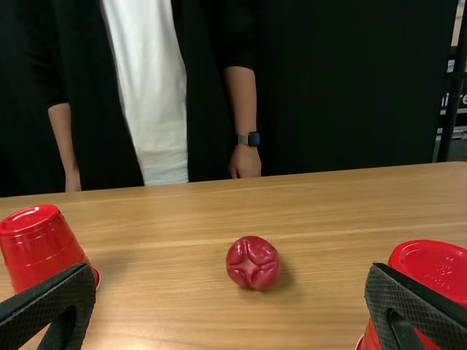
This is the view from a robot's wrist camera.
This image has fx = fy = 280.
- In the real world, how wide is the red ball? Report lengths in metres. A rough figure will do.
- 0.06 metres
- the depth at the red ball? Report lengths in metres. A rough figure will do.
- 0.32 metres
